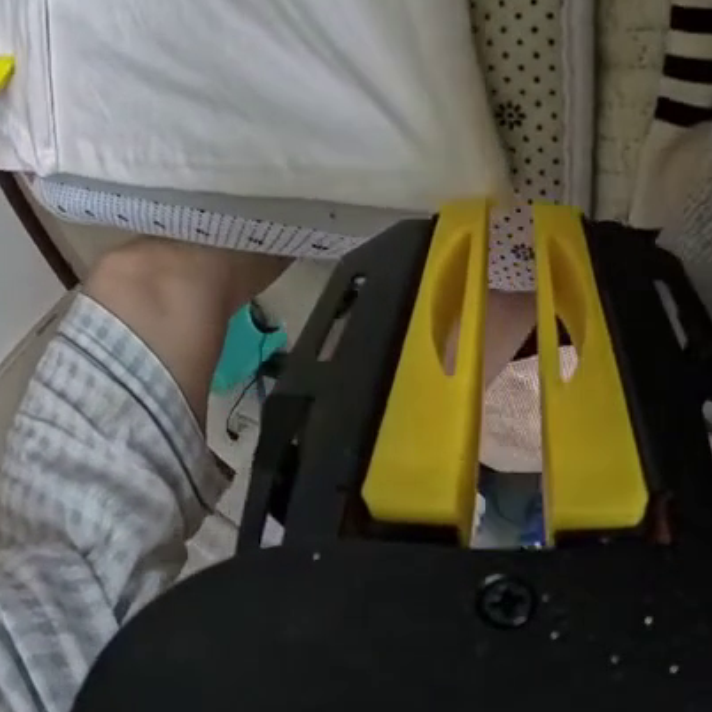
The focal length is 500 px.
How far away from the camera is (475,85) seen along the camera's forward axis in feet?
0.442

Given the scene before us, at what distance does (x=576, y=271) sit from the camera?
3.48 inches

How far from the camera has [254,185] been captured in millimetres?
230

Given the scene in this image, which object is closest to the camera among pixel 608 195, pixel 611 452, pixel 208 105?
pixel 611 452

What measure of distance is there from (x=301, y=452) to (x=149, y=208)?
0.281m

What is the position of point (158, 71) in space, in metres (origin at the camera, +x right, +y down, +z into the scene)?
(-0.097, -0.118, 0.201)

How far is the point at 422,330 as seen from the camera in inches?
3.41

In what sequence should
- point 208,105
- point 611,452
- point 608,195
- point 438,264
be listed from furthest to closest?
point 208,105 → point 608,195 → point 438,264 → point 611,452

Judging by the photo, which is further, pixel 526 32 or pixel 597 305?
pixel 526 32

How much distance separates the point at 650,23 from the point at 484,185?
0.077 m

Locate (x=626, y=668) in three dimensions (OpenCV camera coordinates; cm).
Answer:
(2.4, 3.4, 4.3)

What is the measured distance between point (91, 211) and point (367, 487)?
389 millimetres

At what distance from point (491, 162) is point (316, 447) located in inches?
4.64

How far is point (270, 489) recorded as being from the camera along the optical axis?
0.250 ft

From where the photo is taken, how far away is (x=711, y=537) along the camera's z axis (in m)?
0.053

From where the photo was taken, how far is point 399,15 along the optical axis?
12.9 centimetres

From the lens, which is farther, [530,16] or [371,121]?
[371,121]

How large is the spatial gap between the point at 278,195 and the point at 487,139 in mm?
115

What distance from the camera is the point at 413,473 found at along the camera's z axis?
0.071m

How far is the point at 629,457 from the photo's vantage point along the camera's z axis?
6.3cm

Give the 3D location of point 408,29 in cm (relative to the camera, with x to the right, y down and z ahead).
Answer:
(1.1, -9.7, 13.1)

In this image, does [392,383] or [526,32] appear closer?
[392,383]

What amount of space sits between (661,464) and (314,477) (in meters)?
0.048
